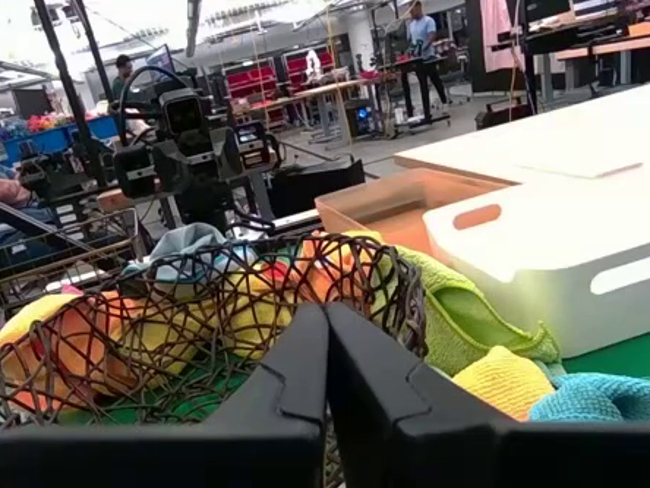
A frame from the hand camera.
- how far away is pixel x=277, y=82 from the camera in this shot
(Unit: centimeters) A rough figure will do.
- 545 centimeters
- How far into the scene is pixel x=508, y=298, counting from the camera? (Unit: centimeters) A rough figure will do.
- 40 centimeters
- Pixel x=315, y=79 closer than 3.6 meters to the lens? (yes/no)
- No
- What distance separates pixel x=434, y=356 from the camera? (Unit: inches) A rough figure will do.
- 12 inches
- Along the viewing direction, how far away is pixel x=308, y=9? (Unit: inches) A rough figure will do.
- 211 inches
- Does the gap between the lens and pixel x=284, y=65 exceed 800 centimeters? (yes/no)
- No
